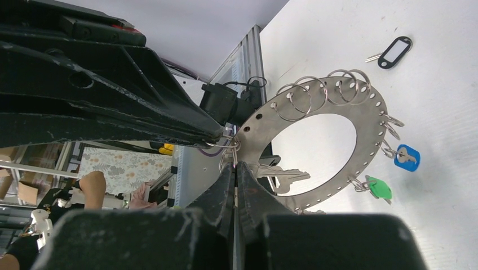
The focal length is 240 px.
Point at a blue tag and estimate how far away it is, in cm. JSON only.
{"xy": [407, 157], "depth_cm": 28.1}
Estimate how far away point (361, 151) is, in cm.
21.2
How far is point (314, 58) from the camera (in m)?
0.47
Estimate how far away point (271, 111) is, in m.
0.16
